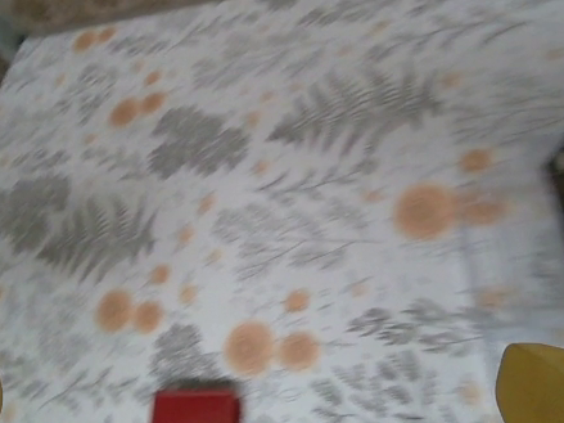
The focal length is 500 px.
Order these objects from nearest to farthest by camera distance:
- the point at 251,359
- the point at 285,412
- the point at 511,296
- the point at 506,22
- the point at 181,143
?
the point at 511,296 < the point at 285,412 < the point at 251,359 < the point at 506,22 < the point at 181,143

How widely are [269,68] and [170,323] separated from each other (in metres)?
0.27

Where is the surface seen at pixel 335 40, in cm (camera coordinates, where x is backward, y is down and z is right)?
(-49.6, -17.1, 5.4)

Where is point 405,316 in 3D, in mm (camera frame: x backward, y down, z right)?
(-369, 74, 87)

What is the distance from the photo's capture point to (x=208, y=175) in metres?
0.49

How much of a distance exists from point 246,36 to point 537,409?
0.52 metres

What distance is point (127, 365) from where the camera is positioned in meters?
0.44

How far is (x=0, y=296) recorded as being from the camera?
534mm

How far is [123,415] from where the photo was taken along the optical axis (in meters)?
0.42

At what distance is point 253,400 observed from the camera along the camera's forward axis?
386mm

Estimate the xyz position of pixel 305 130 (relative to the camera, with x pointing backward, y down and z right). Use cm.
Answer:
(-46.7, -7.6, 2.1)

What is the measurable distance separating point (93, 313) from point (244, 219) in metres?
0.17

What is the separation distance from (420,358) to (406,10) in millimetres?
317

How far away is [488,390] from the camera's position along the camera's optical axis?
0.33 m

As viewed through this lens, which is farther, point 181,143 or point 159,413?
point 181,143

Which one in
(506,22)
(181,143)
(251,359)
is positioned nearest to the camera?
(251,359)

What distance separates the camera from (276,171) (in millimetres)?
461

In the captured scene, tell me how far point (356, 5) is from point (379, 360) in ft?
1.13

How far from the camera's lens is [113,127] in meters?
0.57

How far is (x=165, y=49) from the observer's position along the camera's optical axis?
1.957ft

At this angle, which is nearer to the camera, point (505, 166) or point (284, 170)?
point (505, 166)

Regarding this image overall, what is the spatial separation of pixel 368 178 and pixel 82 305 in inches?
11.76

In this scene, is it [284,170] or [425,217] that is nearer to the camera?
[425,217]
